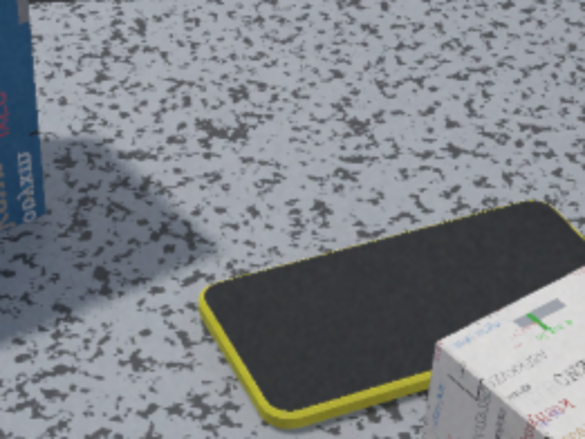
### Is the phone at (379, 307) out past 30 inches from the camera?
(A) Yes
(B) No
(B) No

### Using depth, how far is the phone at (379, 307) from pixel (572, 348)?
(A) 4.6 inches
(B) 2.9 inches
(A) 4.6 inches

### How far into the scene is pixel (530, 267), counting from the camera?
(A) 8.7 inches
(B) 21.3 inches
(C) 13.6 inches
(B) 21.3 inches

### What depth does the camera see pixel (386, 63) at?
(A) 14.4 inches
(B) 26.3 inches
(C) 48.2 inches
(B) 26.3 inches

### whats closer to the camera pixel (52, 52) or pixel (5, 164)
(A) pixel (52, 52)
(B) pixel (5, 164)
(B) pixel (5, 164)

